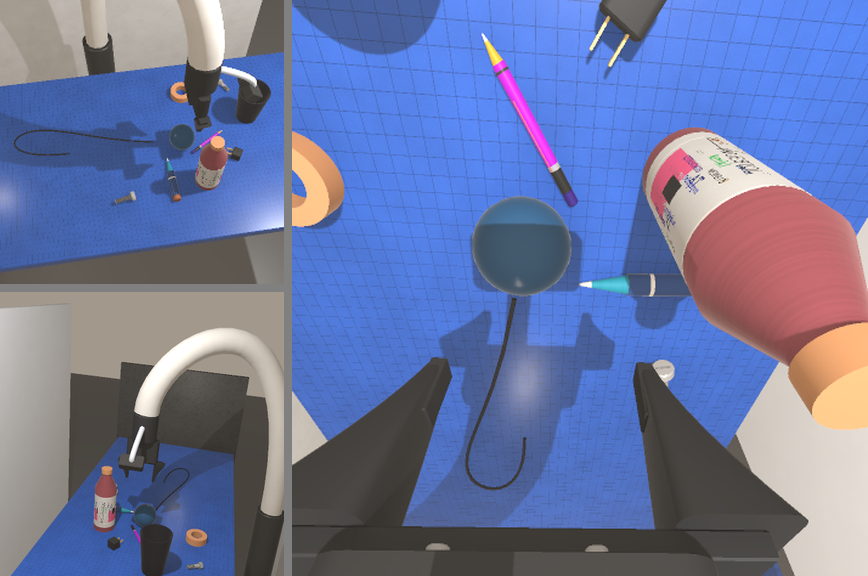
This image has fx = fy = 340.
Depth-wise, the charger at pixel (x=632, y=1) exceeds the spot at (x=739, y=193) by 3 cm.
Between the bolt at pixel (x=664, y=370) and the ball at pixel (x=520, y=246), the more distant from the lens is the bolt.
Between the bottle at pixel (x=780, y=277) and the charger at pixel (x=632, y=1), the distance is 15 cm.
The distance from the camera to the pen at pixel (x=530, y=123) comes out to 21 cm.
The direct distance between the spot at (x=553, y=458) and the bolt at pixel (x=664, y=370) works out to 23 cm.
Between the spot at (x=734, y=451) and the bottle at pixel (x=780, y=277), the object deeper in the scene is the spot at (x=734, y=451).
For the spot at (x=553, y=458) versus the marker at pixel (x=643, y=284), closer to the camera is the marker at pixel (x=643, y=284).
The distance from the camera to the spot at (x=512, y=327) exceeds that to the spot at (x=342, y=169) by 9 cm.
